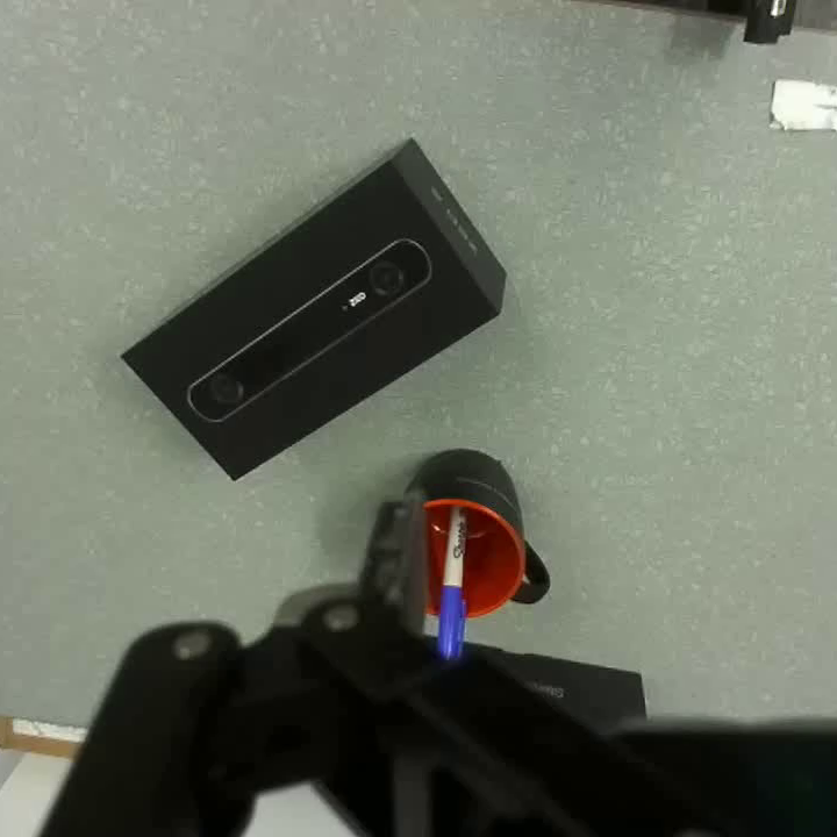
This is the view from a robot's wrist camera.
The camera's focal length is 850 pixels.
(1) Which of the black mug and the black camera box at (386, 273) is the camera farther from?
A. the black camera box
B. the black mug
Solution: B
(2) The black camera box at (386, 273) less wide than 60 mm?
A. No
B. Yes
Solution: A
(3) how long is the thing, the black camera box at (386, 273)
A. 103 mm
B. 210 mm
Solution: B
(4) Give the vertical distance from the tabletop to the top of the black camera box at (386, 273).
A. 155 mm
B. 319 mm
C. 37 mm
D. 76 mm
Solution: D
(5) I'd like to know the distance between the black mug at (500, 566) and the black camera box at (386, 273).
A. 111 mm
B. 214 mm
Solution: B
